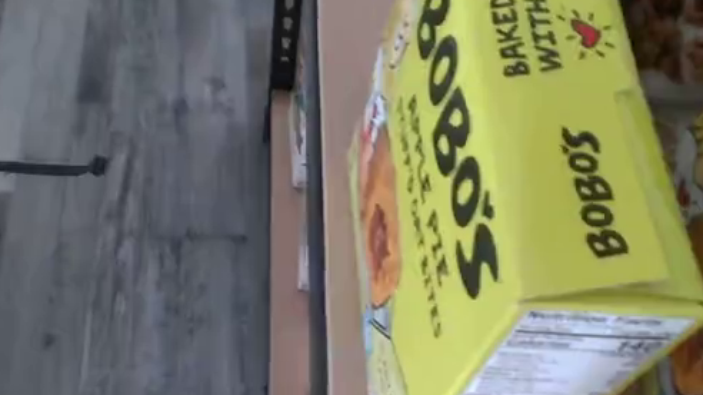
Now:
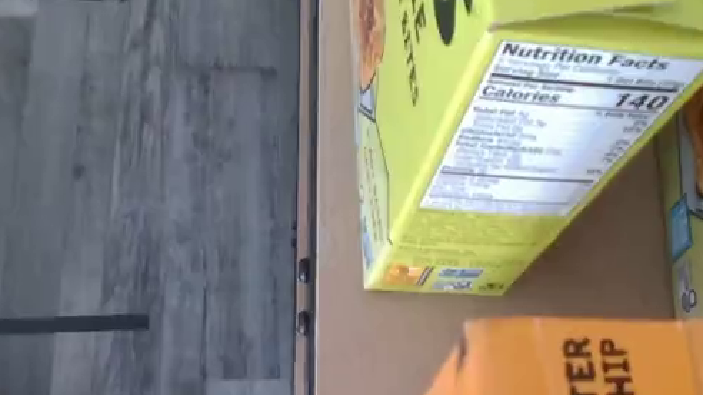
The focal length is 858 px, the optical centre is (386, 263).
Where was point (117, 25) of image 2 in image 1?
[92, 198]
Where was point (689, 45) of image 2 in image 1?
[679, 308]
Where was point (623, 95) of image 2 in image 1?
[624, 342]
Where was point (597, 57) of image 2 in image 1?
[604, 318]
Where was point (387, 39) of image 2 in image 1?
[404, 271]
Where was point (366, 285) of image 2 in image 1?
out of view
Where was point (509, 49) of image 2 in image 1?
[533, 314]
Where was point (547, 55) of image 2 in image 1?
[564, 317]
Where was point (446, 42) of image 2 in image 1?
[471, 295]
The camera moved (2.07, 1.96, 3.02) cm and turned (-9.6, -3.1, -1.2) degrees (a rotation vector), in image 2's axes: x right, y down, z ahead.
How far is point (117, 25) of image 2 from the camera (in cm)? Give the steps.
In image 1: (92, 198)
Lens distortion: small
With the camera's turn undone = (92, 198) rotated by (9.6, 3.1, 1.2) degrees = (139, 47)
Disparity in x = 139 - 117 = 22 px
Pixels from centre = 139 - 386 = -247 px
Depth = (focal length * move right - pixels from centre * move ahead) / disparity = (858 * 2.07 - (-247) * 3.02) / 22 = (1776.06 - (-745.94)) / 22 = 2522 / 22 = 114.6 cm
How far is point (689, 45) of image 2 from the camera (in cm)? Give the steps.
In image 1: (679, 308)
Lens distortion: small
With the camera's turn undone = (679, 308) rotated by (9.6, 3.1, 1.2) degrees = (734, 170)
Disparity in y = 170 - 45 = 125 px
Pixels from centre = 170 - 263 = -93 px
Depth = (focal length * move down - pixels from centre * move ahead) / disparity = (858 * 1.96 - (-93) * 3.02) / 125 = (1681.68 - (-280.86)) / 125 = 1962.54 / 125 = 15.7 cm
